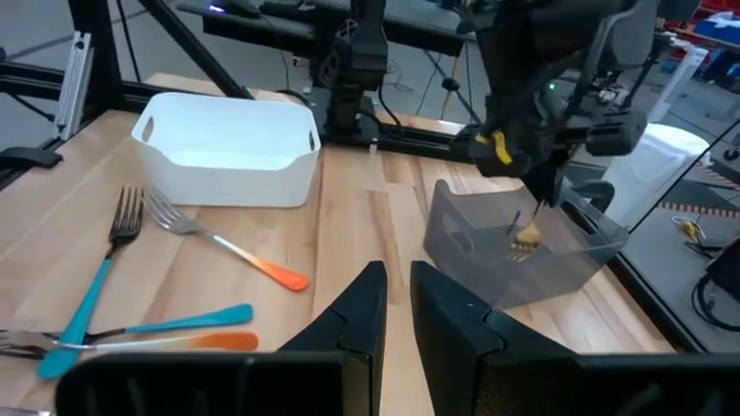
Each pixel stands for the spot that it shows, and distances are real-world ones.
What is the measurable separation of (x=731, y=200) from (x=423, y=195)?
376.0 cm

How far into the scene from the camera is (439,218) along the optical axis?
0.406 meters

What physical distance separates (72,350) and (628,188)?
234.8 centimetres

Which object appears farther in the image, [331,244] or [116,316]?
[331,244]

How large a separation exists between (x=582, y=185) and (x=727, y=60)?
217.83 inches

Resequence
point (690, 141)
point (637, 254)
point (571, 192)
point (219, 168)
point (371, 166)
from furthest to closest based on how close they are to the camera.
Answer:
1. point (637, 254)
2. point (690, 141)
3. point (371, 166)
4. point (571, 192)
5. point (219, 168)

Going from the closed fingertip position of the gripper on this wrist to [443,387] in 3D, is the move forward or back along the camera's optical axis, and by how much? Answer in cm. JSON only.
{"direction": "back", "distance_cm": 3.0}

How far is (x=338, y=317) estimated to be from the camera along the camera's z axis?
0.070 meters

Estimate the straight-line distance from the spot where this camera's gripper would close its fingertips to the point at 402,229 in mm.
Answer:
365

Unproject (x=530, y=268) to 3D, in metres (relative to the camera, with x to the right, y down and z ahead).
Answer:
(0.147, 0.053, 0.335)

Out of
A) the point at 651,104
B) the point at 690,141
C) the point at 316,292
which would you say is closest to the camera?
the point at 316,292

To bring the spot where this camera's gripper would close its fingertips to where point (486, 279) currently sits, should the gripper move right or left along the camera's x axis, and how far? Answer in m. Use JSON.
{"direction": "right", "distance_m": 0.100}

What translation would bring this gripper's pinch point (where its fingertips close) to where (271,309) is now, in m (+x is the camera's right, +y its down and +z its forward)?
(-0.097, 0.071, 0.227)

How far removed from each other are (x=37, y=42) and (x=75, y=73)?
320.2 cm

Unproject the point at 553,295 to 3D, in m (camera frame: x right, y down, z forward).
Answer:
(0.209, 0.096, 0.417)

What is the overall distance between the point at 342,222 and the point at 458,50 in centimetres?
72.5

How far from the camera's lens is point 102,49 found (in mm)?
515

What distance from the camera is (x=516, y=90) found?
13.32 inches

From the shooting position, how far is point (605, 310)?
0.426m

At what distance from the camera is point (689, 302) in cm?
182.0

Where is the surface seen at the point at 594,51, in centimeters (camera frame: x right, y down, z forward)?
(16.4, -11.4, 26.7)

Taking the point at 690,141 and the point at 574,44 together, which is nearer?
the point at 574,44

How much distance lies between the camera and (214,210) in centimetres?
42.9

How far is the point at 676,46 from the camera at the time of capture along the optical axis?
384.5 centimetres

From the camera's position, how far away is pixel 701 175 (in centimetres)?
332.8

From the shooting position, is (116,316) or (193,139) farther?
(193,139)

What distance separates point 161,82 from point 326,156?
351 millimetres
